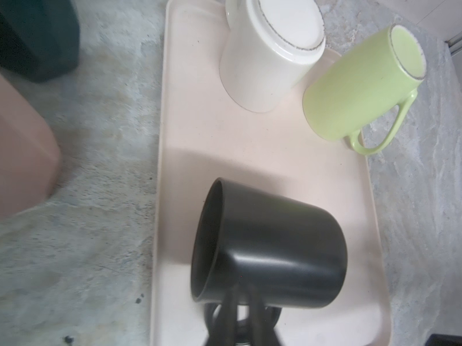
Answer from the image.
Q: If the arm must stay on the far side of the black mug located at column 270, row 242 from the handle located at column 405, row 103, which side of the black mug located at column 270, row 242 should it be on, left or right?
A: Left
Q: If this photo were printed and then turned round through a half circle, which side would the handle be on, right or left?
A: Left
Q: If I crop a thin strip at a time from the left side, which of the green mug located at column 374, row 78 or the black mug located at column 270, row 242 stays in the picture longer?
A: The green mug
Q: If the wrist camera were aimed at the white mug located at column 276, row 41, which way should it pan to aim at the green mug located at column 374, row 78, right or left?
A: Right
Q: Would the handle need a longer hook than the black mug located at column 270, row 242 to pull it in to the camera?
A: Yes
Q: Someone says the green mug located at column 374, row 78 is nearer to the camera than the black mug located at column 270, row 242. Are they right?
A: No
